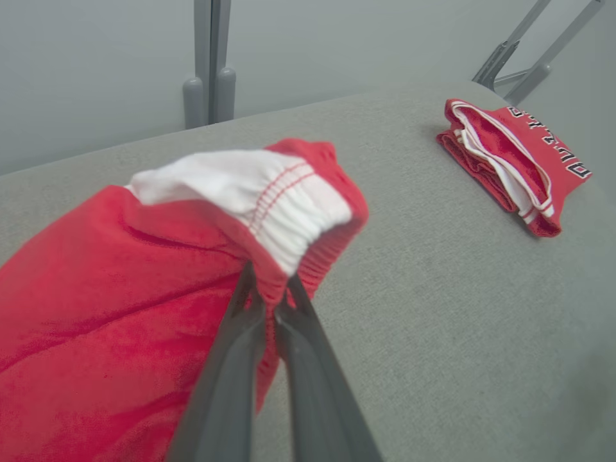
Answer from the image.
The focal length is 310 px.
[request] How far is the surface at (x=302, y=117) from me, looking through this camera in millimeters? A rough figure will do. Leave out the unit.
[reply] 390
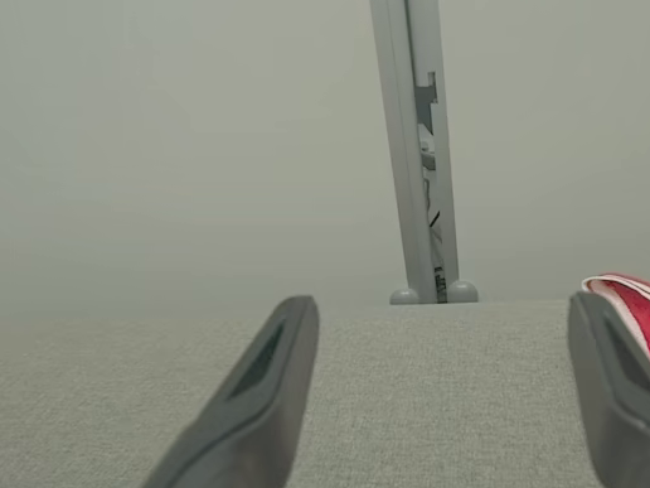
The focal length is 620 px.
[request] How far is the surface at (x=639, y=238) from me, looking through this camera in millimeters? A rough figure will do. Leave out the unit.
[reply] 683
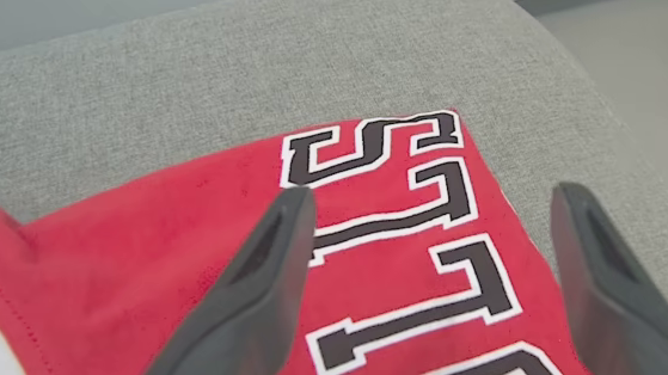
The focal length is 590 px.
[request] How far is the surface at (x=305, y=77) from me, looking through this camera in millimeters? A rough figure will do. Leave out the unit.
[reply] 243
